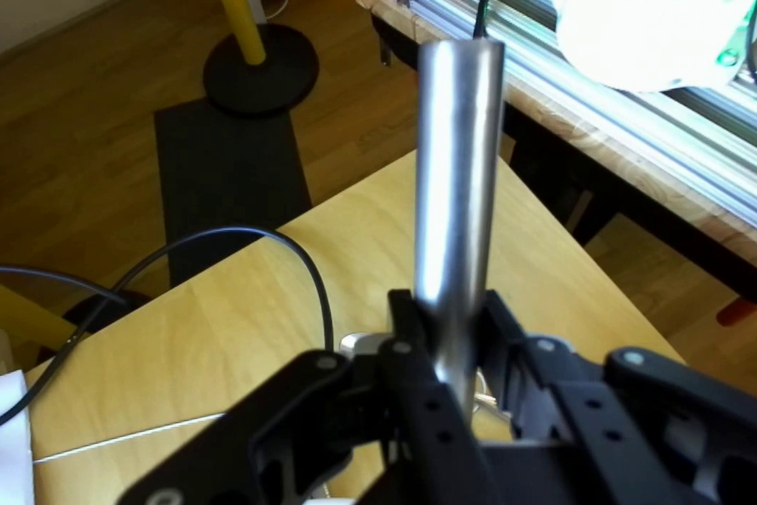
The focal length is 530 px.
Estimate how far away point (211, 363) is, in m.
0.46
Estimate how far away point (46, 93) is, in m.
1.62
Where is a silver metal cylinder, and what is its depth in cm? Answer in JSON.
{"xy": [461, 102], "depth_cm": 12.6}
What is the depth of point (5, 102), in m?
1.63
